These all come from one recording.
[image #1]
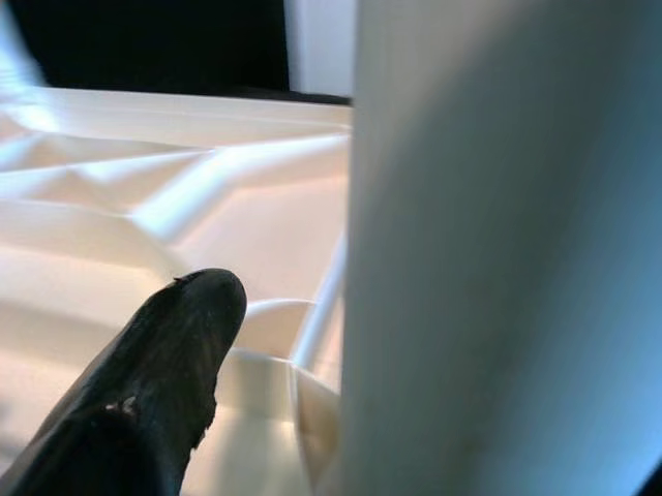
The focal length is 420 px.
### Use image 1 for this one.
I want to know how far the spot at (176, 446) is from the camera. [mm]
65 millimeters

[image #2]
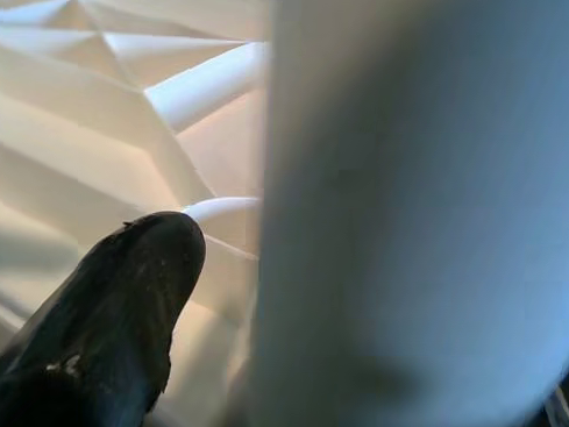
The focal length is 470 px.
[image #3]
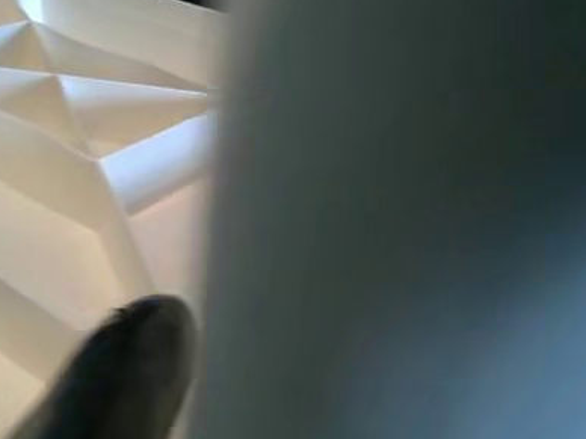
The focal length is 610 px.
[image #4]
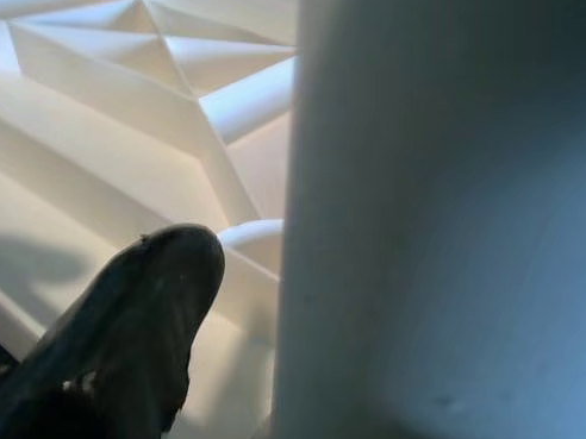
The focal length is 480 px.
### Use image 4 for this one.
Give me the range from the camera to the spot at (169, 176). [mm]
209 millimeters

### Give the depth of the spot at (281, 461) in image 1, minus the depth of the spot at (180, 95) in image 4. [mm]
-121 millimeters

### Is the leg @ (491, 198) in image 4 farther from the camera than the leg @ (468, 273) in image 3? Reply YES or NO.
NO

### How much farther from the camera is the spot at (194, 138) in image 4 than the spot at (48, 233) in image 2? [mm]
64 millimeters

